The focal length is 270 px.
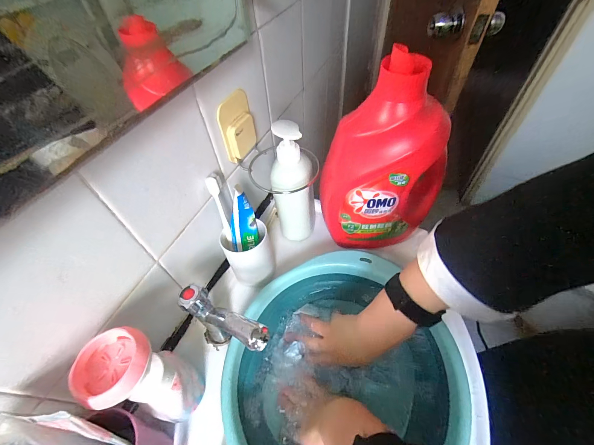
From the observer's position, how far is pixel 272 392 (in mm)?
388

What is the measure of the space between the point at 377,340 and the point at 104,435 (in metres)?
0.286

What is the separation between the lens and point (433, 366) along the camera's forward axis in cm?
36.7

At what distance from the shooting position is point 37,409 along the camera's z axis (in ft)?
0.810

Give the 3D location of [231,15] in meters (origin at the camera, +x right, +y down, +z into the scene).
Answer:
(-0.070, -0.221, 0.290)

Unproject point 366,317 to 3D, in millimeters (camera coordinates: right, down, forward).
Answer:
(87, 119, 343)

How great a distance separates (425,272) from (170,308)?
33.7 cm

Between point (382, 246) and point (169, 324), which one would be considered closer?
point (169, 324)

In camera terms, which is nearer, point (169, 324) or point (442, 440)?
point (442, 440)

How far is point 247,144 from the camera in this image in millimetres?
418

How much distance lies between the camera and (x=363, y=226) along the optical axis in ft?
1.436

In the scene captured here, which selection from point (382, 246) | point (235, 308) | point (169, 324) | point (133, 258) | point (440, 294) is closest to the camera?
point (440, 294)

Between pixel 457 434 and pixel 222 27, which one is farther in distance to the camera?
pixel 457 434

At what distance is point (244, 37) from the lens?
0.322m

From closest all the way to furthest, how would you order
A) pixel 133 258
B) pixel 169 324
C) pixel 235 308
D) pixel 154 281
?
1. pixel 133 258
2. pixel 154 281
3. pixel 169 324
4. pixel 235 308

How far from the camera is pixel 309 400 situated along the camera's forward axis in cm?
38.2

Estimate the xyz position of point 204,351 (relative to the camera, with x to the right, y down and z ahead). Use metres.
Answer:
(-0.140, 0.194, 0.409)

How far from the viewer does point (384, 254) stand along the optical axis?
49.0 centimetres

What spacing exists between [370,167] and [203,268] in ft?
0.962

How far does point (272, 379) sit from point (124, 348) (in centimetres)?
22.0

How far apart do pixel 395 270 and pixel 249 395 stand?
0.275 metres

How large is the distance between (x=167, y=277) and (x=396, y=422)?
347mm

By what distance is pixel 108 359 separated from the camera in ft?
0.840
